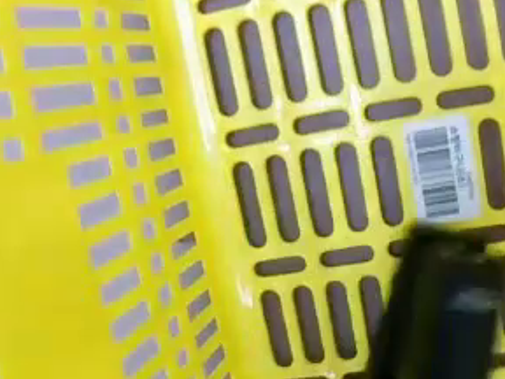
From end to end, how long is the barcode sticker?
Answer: 3.8 cm end to end.
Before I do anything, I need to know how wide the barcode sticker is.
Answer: Roughly 2.3 cm.
